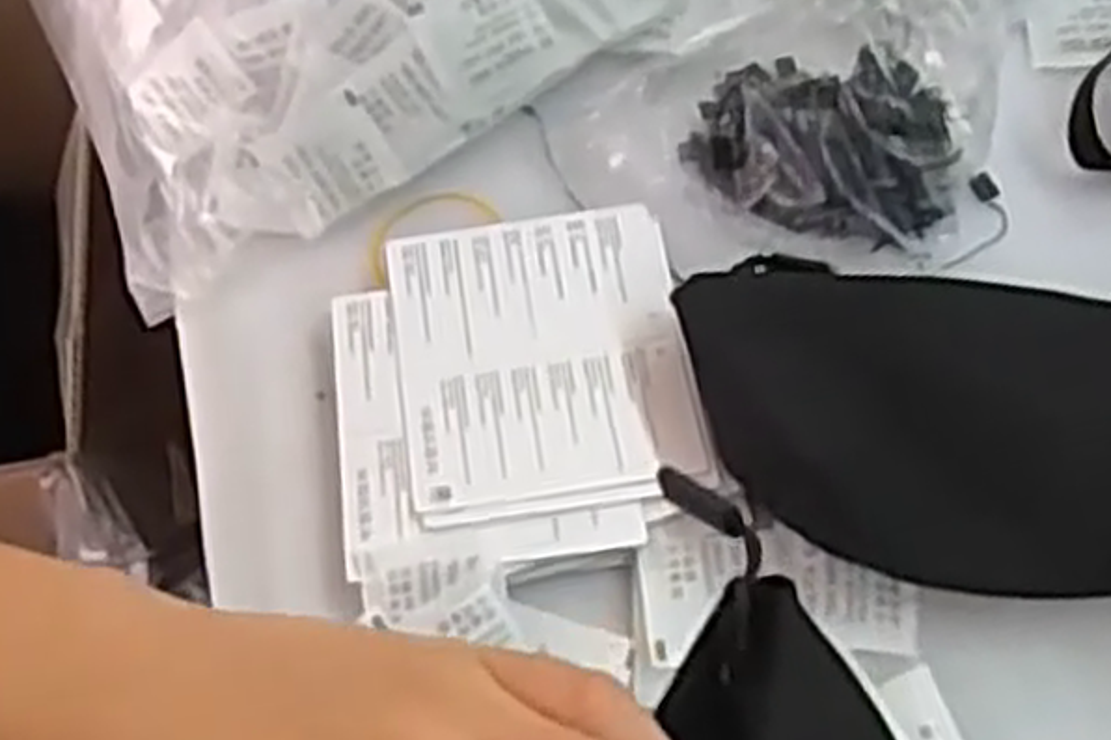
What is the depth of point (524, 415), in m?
0.457
